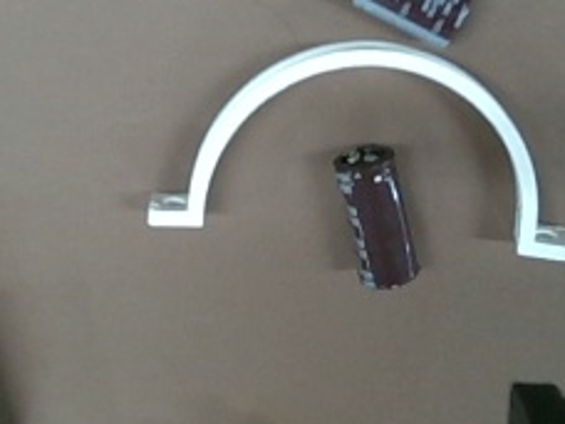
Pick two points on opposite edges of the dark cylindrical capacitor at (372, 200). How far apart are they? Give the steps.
Real span ≈ 6.5 cm
Endpoints: (361, 147), (391, 285)
Span in the image = sqrt((391 - 361)^2 + (285 - 147)^2) = 141 px
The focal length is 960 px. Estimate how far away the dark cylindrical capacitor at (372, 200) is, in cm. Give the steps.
Depth = focal length * real span / span in the image = 960 * 6.5 / 141 = 44.3 cm
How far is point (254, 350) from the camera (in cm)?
48.5
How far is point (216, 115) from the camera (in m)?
0.458
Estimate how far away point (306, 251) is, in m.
0.473
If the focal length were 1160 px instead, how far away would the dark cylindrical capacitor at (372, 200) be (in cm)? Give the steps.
Depth = focal length * real span / span in the image = 1160 * 6.5 / 141 = 53.5 cm
